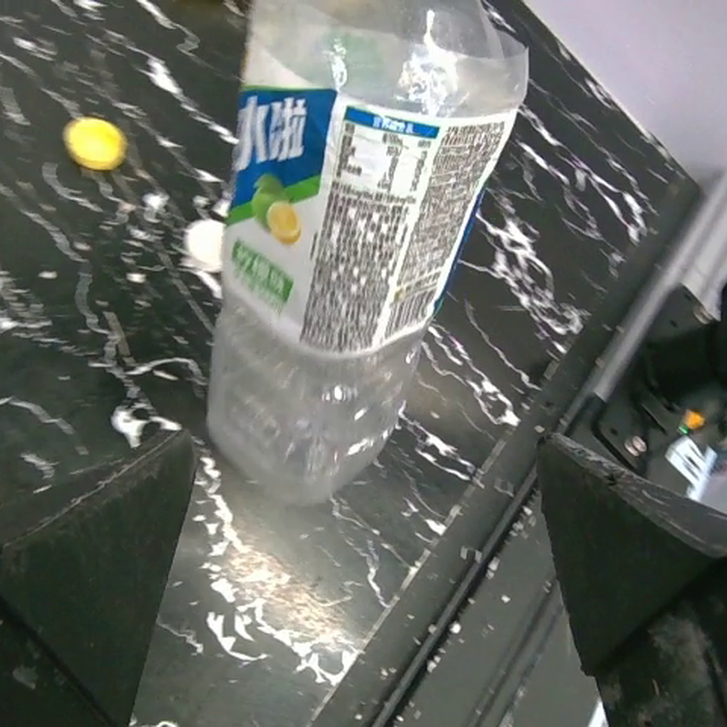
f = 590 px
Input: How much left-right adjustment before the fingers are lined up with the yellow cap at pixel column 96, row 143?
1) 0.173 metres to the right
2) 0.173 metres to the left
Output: 2) 0.173 metres to the left
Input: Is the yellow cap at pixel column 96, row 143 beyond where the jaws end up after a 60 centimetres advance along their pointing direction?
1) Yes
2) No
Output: 2) No
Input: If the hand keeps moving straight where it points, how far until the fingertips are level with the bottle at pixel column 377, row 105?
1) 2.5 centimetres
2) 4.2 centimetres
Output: 2) 4.2 centimetres
